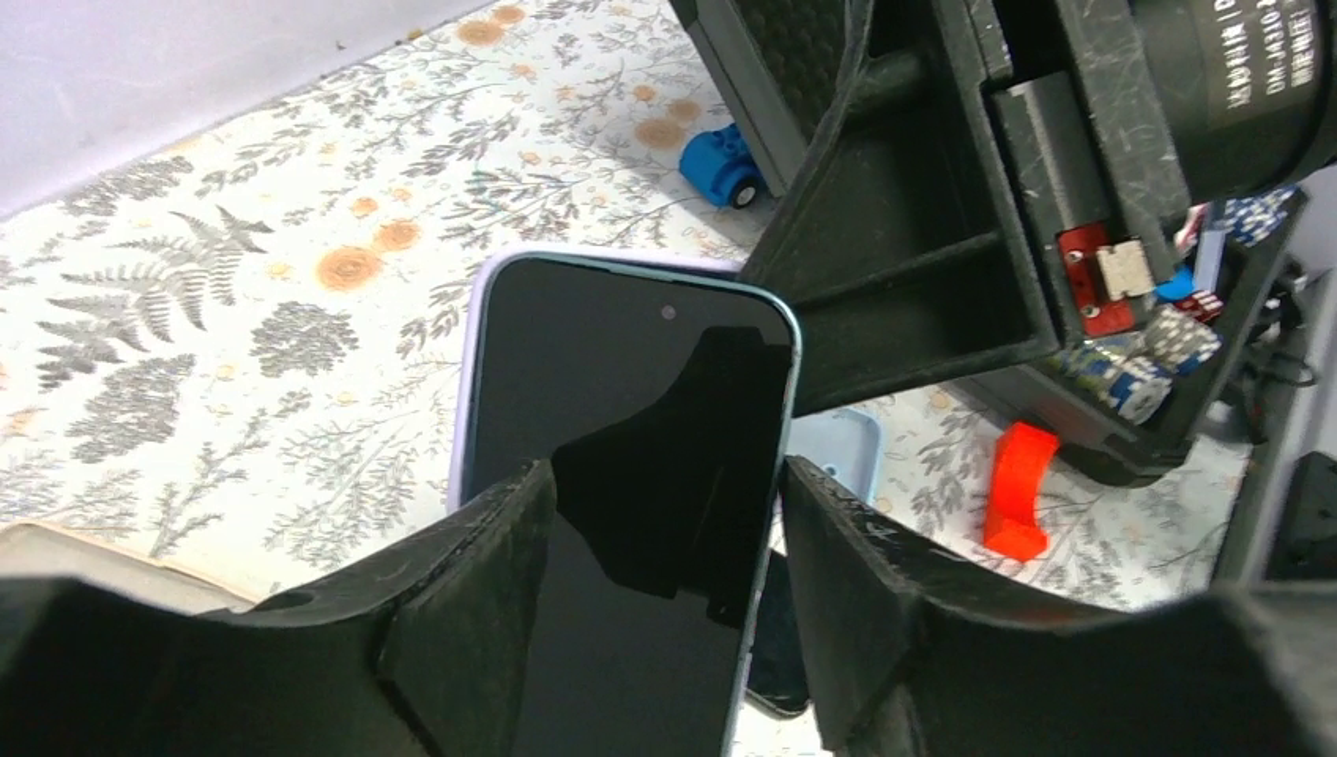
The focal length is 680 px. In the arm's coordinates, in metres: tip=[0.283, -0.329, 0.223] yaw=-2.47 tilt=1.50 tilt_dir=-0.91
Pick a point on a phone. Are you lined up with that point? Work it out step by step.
Phone: at (633, 369)
Going straight down, the gripper lands at: (661, 471)
Error right in the picture ≈ -0.007 m
Error up in the picture ≈ 0.017 m
Picture right, in the arm's axes = (cos(yaw), sin(yaw)) = (cos(-2.47), sin(-2.47)) = (-0.783, -0.622)
Picture up, in the arm's axes = (-sin(yaw), cos(yaw)) = (0.622, -0.783)
Move = error right × picture right + error up × picture up = -0.007 × (-0.783, -0.622) + 0.017 × (0.622, -0.783) = (0.016, -0.009) m
New position = tip + move = (0.283, -0.329) + (0.016, -0.009) = (0.299, -0.338) m
Length of the move = √(0.016² + (-0.009)²) = 0.018 m
Lined up (within 0.02 m)? 0.018 < 0.02, so yes
